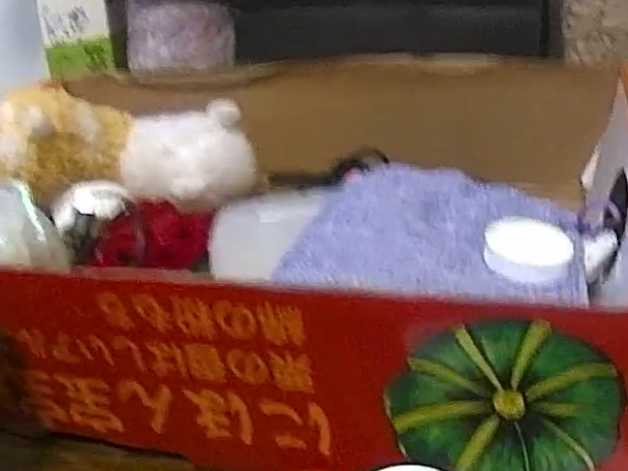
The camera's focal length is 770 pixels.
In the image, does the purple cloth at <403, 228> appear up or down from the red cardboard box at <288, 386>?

up

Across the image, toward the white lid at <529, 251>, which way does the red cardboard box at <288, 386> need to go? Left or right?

right

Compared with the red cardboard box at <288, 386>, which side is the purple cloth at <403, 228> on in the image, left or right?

right

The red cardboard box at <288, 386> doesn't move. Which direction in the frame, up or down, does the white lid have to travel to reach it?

down

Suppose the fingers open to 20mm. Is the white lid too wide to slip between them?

yep

